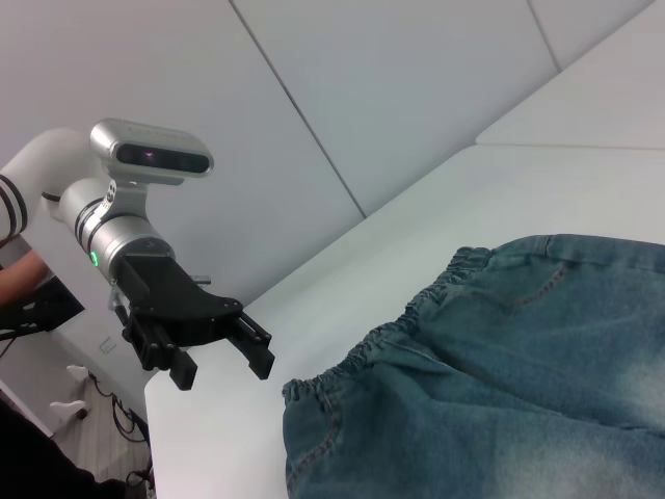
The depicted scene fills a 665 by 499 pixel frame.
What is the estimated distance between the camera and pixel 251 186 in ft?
2.92

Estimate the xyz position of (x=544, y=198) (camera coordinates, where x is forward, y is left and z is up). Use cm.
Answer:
(68.1, -22.1, 5.7)

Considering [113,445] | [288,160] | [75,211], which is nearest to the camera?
[75,211]

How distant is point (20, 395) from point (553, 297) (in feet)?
10.04

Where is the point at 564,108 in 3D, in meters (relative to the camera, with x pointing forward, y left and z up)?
(0.876, -0.311, 0.197)

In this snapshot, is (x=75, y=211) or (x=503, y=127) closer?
(x=75, y=211)

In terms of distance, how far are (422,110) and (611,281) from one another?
20.10 inches

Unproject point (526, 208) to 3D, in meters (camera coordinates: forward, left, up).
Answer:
(0.686, -0.203, 0.046)

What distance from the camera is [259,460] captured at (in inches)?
22.34

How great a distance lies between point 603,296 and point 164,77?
1.934 feet

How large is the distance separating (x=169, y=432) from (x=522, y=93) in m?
0.71

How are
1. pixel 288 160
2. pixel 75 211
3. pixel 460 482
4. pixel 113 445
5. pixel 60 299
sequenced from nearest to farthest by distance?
1. pixel 460 482
2. pixel 75 211
3. pixel 288 160
4. pixel 60 299
5. pixel 113 445

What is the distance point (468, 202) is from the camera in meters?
0.79

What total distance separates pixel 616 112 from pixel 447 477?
21.31 inches

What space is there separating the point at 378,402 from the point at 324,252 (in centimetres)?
43.2

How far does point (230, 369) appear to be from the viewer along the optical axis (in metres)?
0.77

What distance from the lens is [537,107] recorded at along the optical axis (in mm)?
943

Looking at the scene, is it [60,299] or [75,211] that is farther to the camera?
[60,299]

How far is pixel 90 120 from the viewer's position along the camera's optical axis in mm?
793

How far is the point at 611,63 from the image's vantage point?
925 mm

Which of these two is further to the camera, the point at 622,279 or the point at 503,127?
the point at 503,127

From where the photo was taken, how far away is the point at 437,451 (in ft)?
1.46

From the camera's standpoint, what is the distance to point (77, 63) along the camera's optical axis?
769mm
